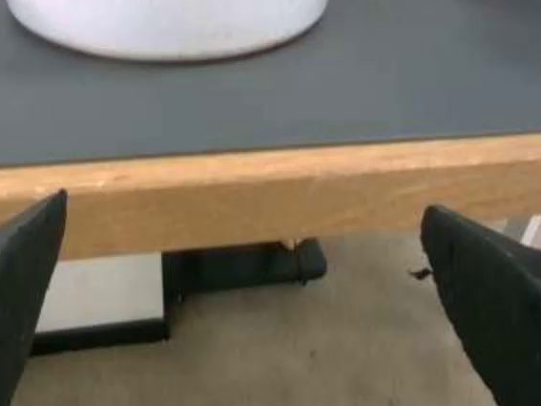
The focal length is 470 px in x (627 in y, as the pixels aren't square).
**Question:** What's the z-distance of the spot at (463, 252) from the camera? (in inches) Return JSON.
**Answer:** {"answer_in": 4.5}

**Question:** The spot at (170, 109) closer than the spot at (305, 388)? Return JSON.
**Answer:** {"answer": true}

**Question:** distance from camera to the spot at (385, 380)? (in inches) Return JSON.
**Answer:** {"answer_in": 42.8}

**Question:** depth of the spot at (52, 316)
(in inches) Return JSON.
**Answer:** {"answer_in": 40.3}

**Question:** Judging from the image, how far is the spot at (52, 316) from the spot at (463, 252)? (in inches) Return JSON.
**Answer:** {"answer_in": 42.6}

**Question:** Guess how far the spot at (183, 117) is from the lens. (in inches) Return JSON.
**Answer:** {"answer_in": 7.5}

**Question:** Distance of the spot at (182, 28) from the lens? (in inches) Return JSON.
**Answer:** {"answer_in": 8.2}

